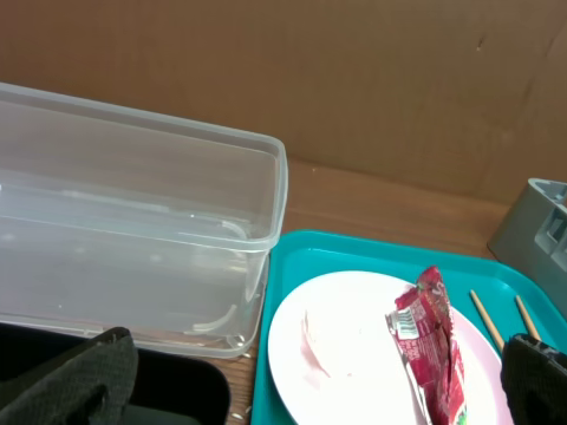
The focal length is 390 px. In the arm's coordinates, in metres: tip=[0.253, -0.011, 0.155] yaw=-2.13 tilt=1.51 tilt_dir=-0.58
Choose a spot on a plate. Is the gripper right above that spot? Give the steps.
Plate: pixel (369, 397)
Spot straight below the gripper: below the image
Offset right in the image ≈ 0.075 m
Offset up in the image ≈ 0.105 m
Image right, in the arm's axes = (cos(yaw), sin(yaw)) = (cos(-2.13), sin(-2.13)) = (-0.531, -0.848)
Image up, in the arm's axes = (-sin(yaw), cos(yaw)) = (0.848, -0.531)
Move = offset right × image right + offset up × image up = 0.075 × (-0.531, -0.848) + 0.105 × (0.848, -0.531) = (0.049, -0.119) m
Goal = tip + move = (0.253, -0.011) + (0.049, -0.119) = (0.302, -0.130) m
Distance to move = √(0.049² + (-0.119)²) = 0.129 m
Lined up (within 0.02 m)? 0.129 ≥ 0.02, so no
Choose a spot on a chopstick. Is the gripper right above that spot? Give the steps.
Chopstick: pixel (523, 312)
Spot straight below the gripper: below the image
Offset right in the image ≈ 0.255 m
Offset up in the image ≈ 0.228 m
Image right, in the arm's axes = (cos(yaw), sin(yaw)) = (cos(-2.13), sin(-2.13)) = (-0.531, -0.848)
Image up, in the arm's axes = (-sin(yaw), cos(yaw)) = (0.848, -0.531)
Move = offset right × image right + offset up × image up = 0.255 × (-0.531, -0.848) + 0.228 × (0.848, -0.531) = (0.058, -0.337) m
Goal = tip + move = (0.253, -0.011) + (0.058, -0.337) = (0.311, -0.348) m
Distance to move = √(0.058² + (-0.337)²) = 0.342 m
Lined up (within 0.02 m)? 0.342 ≥ 0.02, so no
